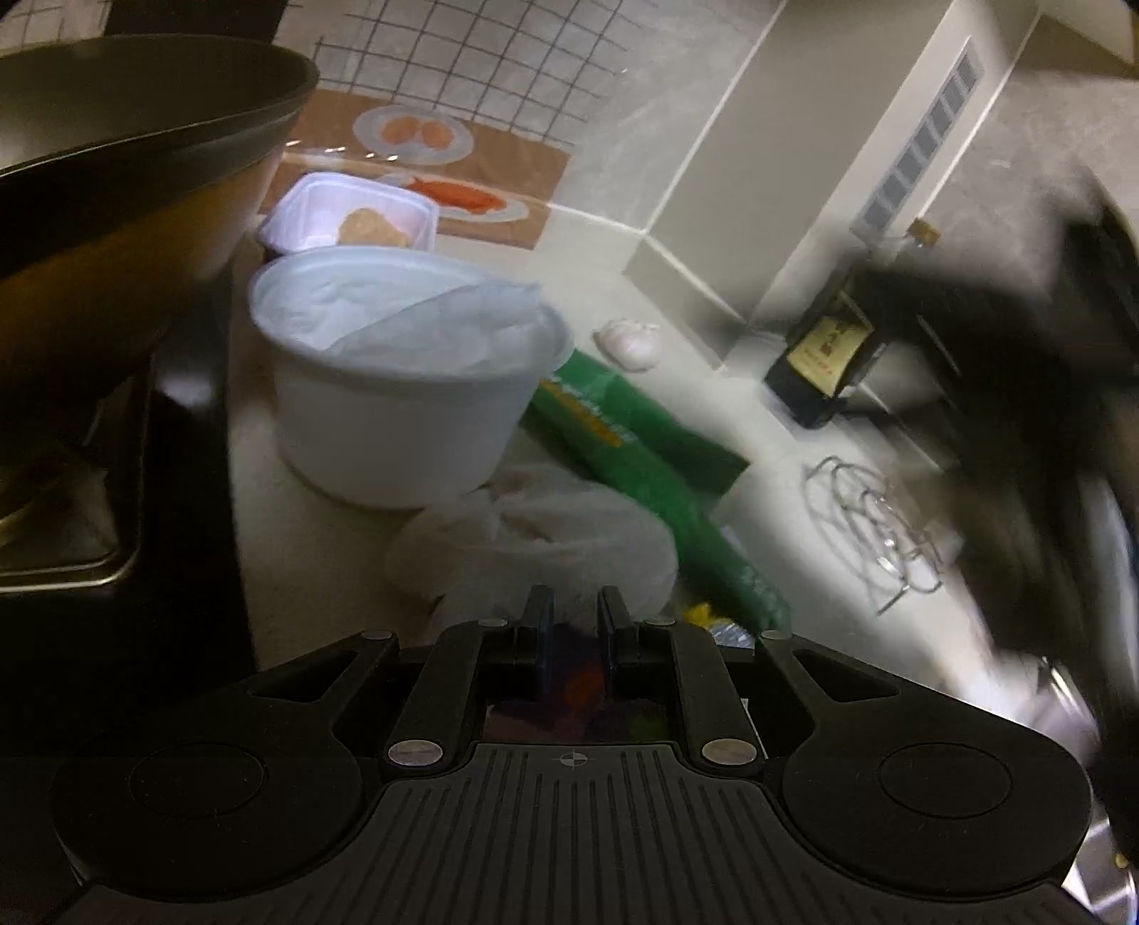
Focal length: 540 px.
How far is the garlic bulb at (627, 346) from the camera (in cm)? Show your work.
Actual span: about 5.4 cm
Edges: (597, 346), (660, 346)
Apparent span = 660 - 597 = 63 px
Depth = focal length * actual span / apparent span = 540 * 5.4 / 63 = 46.3 cm
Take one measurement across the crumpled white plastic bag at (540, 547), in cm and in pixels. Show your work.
Actual span: about 11.2 cm
Edges: (387, 551), (673, 544)
Apparent span = sqrt((673 - 387)^2 + (551 - 544)^2) = 286 px
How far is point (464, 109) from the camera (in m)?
0.40
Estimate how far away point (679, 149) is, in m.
0.53
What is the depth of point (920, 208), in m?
0.49
